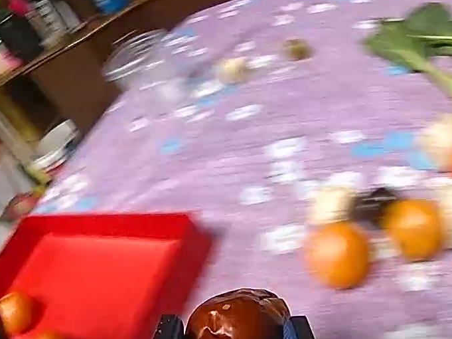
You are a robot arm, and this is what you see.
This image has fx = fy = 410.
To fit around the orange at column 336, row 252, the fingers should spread 34 millimetres.
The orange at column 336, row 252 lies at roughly 206 millimetres from the camera.
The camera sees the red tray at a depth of 320 millimetres.
